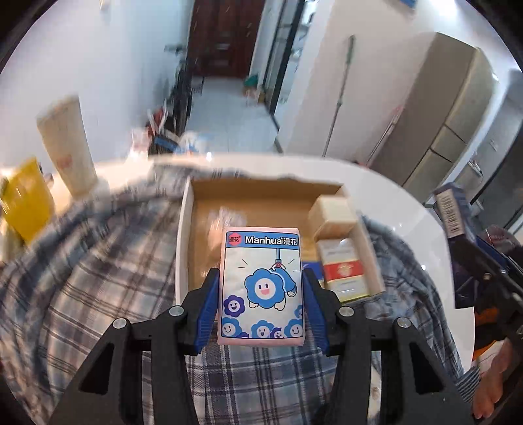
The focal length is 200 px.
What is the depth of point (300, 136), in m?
1.44
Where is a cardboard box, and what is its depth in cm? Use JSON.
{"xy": [282, 202], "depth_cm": 31.0}
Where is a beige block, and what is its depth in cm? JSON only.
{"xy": [333, 217], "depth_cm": 24.5}
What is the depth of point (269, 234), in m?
0.12
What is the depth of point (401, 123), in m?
1.30
